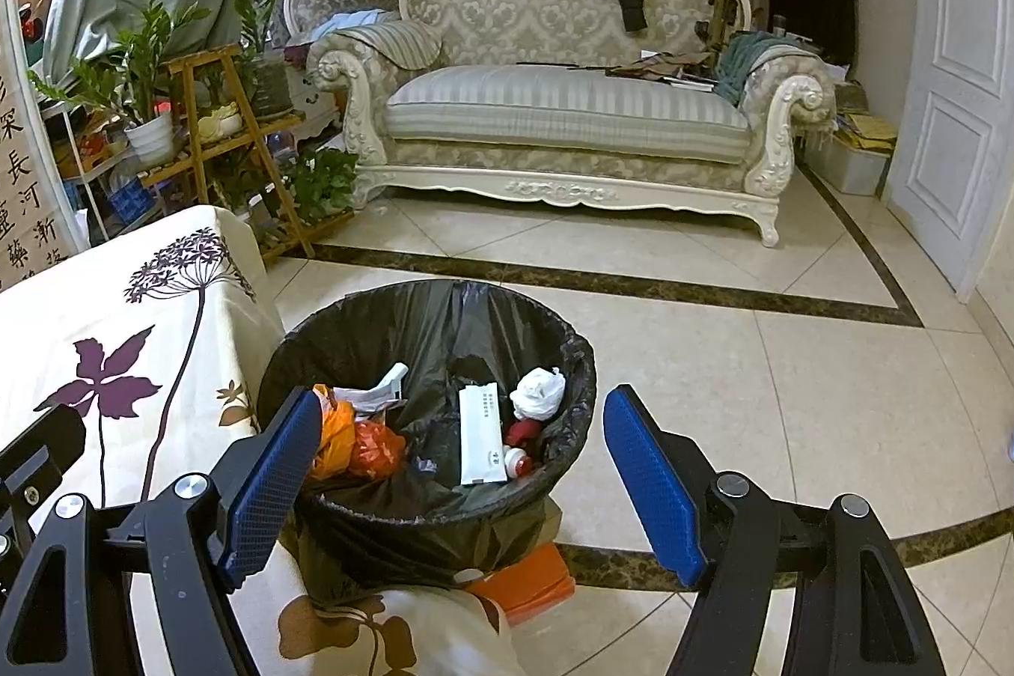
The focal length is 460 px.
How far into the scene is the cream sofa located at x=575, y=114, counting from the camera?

Roughly 138.7 cm.

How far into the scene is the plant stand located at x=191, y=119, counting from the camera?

Roughly 107.9 cm.

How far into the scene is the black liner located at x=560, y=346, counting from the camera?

Roughly 39.7 cm.

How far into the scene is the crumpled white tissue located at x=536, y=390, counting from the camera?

Roughly 37.4 cm.

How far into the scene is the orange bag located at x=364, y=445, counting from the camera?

Roughly 35.0 cm.

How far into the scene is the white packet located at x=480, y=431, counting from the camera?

Roughly 37.2 cm.

